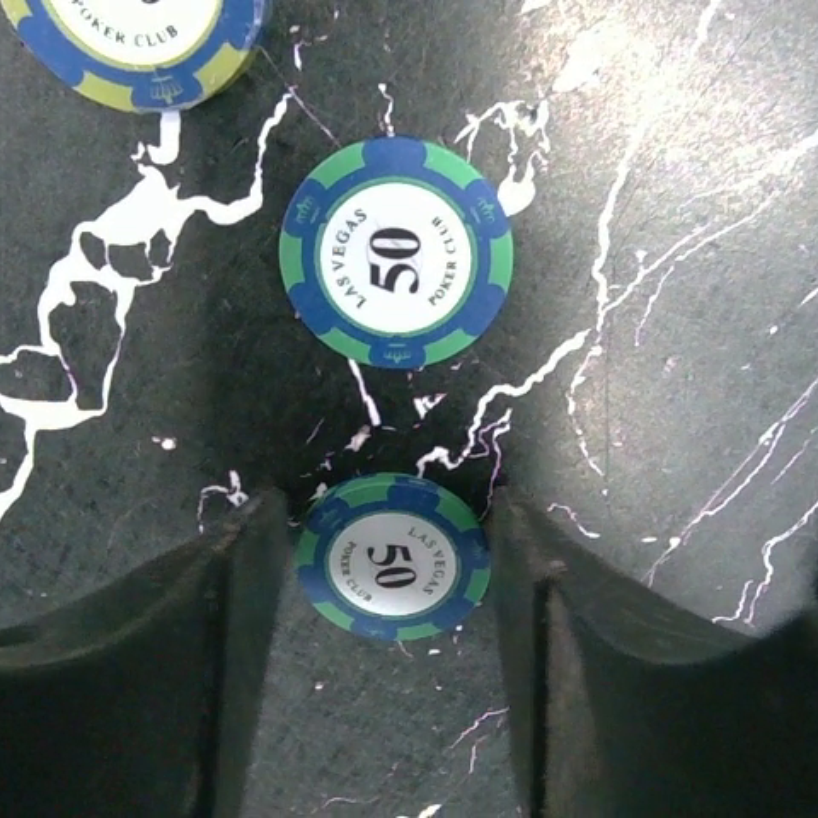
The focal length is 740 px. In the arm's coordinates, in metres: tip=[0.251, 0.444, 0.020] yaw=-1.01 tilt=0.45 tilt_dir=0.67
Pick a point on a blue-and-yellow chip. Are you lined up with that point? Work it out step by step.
Blue-and-yellow chip: at (135, 43)
Spot straight below the gripper: (385, 503)
Error right in the picture ~ -0.034 m
Error up in the picture ~ 0.083 m
Picture right, in the arm's axes = (cos(yaw), sin(yaw)) = (cos(-1.01), sin(-1.01)) = (0.532, -0.847)
Picture up, in the arm's axes = (-sin(yaw), cos(yaw)) = (0.847, 0.532)
Move = error right * picture right + error up * picture up = -0.034 * (0.532, -0.847) + 0.083 * (0.847, 0.532) = (0.052, 0.073) m
Goal = tip + move = (0.251, 0.444) + (0.052, 0.073) = (0.303, 0.517) m
Distance to move = sqrt(0.052**2 + 0.073**2) = 0.090 m
Lined up (within 0.02 m)? 0.090 >= 0.02, so no
